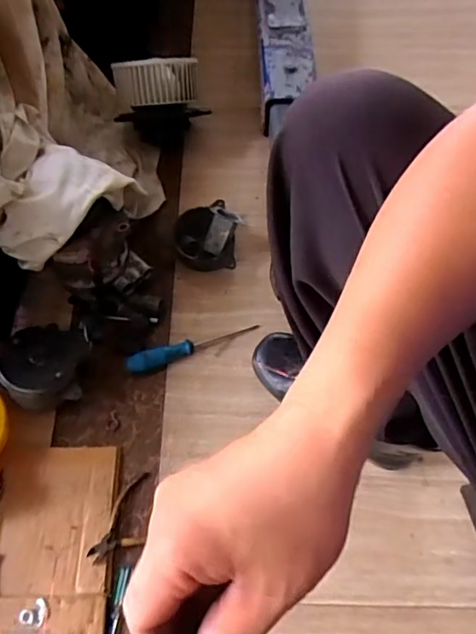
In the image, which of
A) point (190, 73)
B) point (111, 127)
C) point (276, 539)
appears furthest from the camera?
point (111, 127)

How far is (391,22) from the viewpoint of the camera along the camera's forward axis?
1076 mm

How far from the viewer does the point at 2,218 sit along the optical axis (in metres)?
0.644

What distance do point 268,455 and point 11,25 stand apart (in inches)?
28.09

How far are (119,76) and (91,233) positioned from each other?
0.983 feet

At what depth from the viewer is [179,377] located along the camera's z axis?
76.0 cm

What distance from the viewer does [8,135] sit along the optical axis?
0.630 meters

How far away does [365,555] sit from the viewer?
68.2cm

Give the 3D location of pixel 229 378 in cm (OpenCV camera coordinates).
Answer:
(-1.3, 8.7, 76.3)

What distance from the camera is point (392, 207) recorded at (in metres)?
0.293

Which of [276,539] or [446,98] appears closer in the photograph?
[276,539]

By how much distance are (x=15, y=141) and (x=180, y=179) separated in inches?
12.61

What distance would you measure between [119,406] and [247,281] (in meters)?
0.266

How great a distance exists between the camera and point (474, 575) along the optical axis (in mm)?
670

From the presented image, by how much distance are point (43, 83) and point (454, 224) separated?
2.329ft

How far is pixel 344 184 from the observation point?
354 millimetres

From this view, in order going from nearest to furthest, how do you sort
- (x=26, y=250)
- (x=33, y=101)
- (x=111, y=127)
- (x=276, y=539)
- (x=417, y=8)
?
(x=276, y=539) < (x=26, y=250) < (x=33, y=101) < (x=111, y=127) < (x=417, y=8)

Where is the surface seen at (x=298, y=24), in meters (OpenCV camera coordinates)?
(0.104, -0.503, 0.882)

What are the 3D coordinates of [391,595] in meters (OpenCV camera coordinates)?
(0.185, 0.334, 0.659)

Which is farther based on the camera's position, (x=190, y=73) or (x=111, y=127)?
(x=111, y=127)

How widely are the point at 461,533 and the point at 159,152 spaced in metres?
0.728

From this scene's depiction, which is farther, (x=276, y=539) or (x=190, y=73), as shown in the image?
(x=190, y=73)

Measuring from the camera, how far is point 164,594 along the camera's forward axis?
0.728 feet
